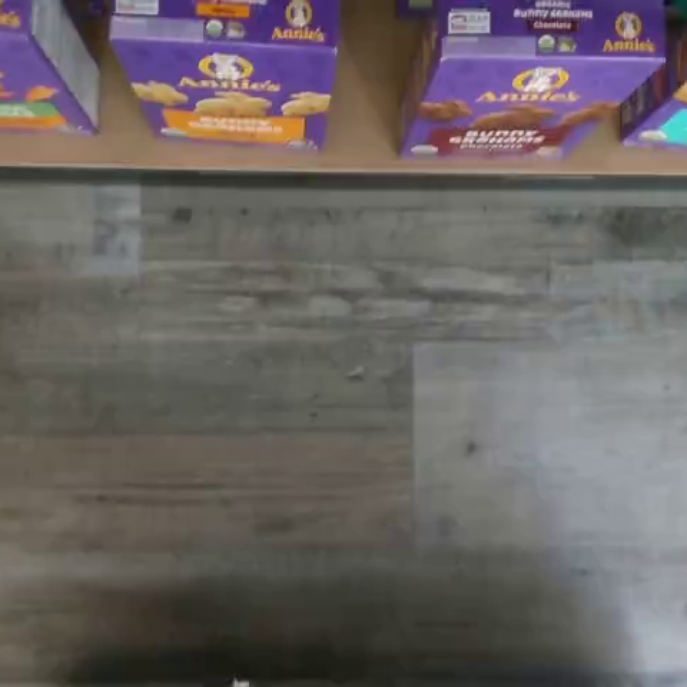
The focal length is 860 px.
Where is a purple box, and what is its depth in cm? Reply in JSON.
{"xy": [229, 70], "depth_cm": 55.1}
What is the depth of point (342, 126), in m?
0.718
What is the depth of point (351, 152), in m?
0.717
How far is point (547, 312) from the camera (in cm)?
78.1
